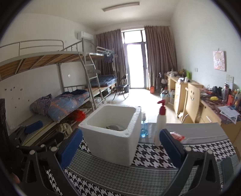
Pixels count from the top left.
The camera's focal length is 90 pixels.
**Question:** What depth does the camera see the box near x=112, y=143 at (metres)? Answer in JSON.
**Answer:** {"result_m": 0.234}

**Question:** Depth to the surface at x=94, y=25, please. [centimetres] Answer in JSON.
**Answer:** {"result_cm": 277.3}

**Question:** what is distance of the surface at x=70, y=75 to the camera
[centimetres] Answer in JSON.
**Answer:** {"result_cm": 249.9}

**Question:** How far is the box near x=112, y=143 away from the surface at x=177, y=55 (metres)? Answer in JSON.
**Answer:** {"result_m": 3.640}

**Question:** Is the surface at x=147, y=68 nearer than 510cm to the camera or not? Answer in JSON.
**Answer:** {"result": true}

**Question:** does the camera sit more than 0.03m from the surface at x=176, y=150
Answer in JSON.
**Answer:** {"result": true}

